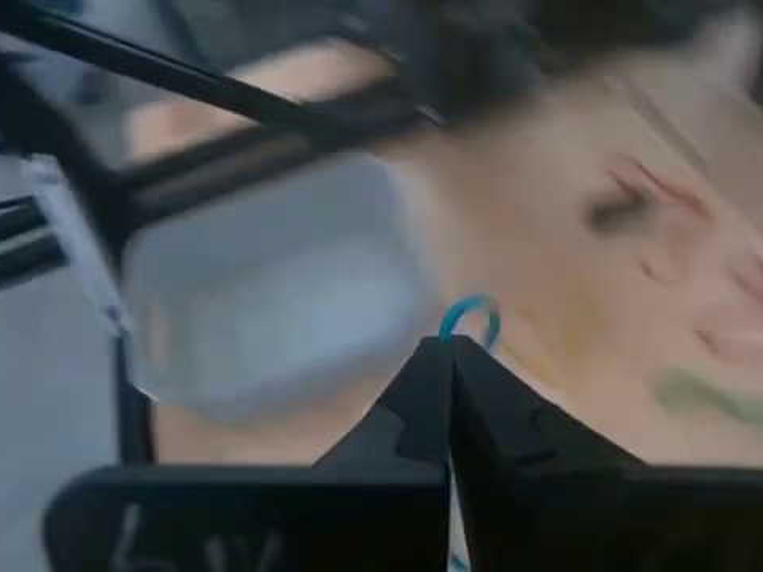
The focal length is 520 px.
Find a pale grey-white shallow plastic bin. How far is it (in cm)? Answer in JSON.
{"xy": [280, 293], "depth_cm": 42.1}
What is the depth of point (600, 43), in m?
0.520
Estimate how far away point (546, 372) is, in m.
0.354
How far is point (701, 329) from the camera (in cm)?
35.5
